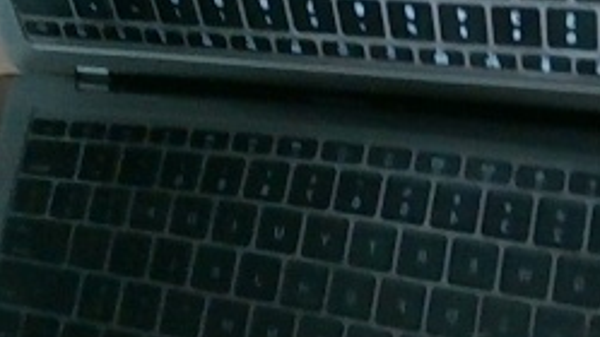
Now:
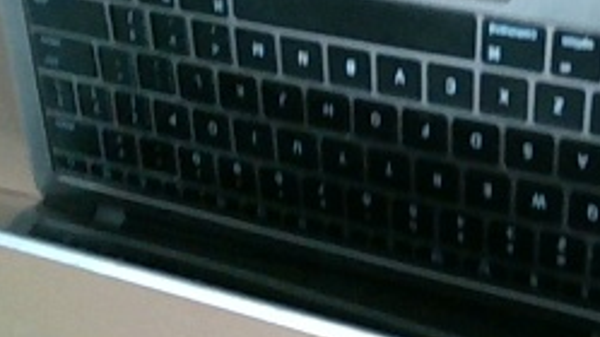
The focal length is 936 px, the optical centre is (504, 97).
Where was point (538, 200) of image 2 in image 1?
out of view
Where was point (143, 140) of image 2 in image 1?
out of view
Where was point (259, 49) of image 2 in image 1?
out of view
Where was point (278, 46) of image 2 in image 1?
out of view
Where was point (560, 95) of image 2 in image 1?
out of view
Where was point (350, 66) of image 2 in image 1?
out of view
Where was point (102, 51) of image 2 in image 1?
out of view
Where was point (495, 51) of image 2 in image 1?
out of view
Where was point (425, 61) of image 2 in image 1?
out of view
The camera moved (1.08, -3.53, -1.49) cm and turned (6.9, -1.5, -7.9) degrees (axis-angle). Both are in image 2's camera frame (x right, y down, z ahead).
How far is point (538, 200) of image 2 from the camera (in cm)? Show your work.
Match in image 1: out of view, so can't triangulate
Depth: about 31.9 cm
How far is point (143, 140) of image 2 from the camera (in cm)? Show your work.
Match in image 1: out of view, so can't triangulate
Depth: about 37.2 cm
